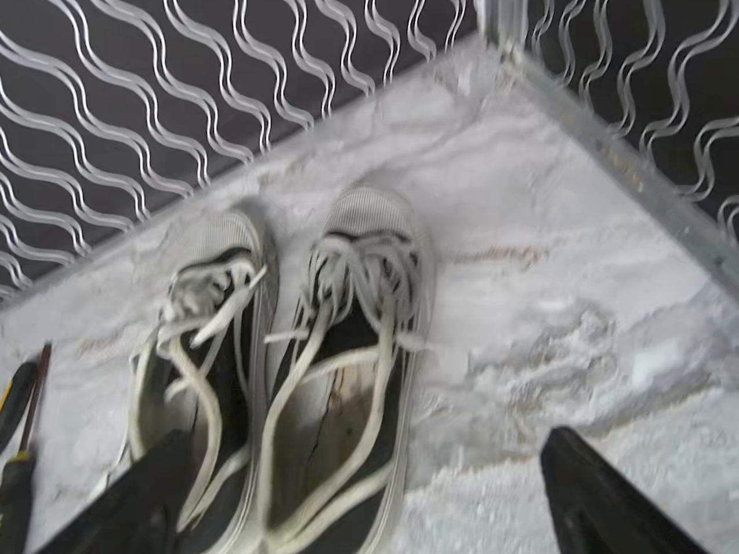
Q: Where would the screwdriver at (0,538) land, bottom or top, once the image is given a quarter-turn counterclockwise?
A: Bottom
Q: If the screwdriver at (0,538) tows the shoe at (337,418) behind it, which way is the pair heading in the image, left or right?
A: Left
